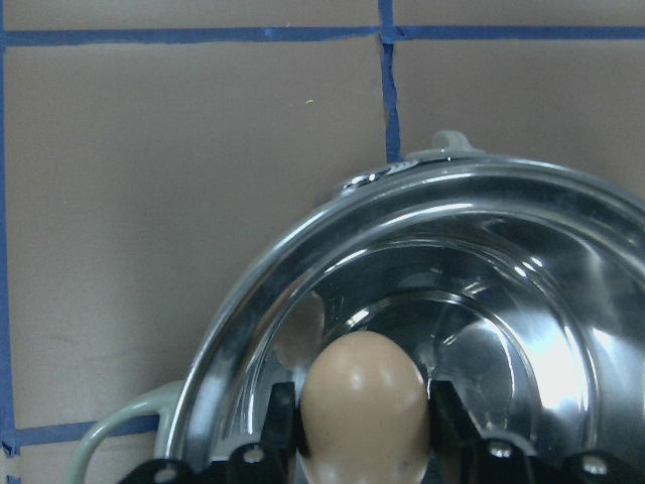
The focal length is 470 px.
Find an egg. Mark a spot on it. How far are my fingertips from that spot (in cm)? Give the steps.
Where the fingertips would meet: pixel (361, 411), depth ≈ 16.0 cm
Egg: pixel (364, 398), depth ≈ 13.9 cm
Forward = object depth - fingertip depth = 13.9 - 16.0 = -2.1 cm
Right of the fingertips ≈ -0.1 cm
Down from the fingertips ≈ -1.1 cm
Total distance = √(forward² + right² + down²) = √((-2.1)² + (-0.1)² + (-1.1)²) = 2.4 cm
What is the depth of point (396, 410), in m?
0.14
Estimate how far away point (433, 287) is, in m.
0.24
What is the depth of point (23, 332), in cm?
26.2
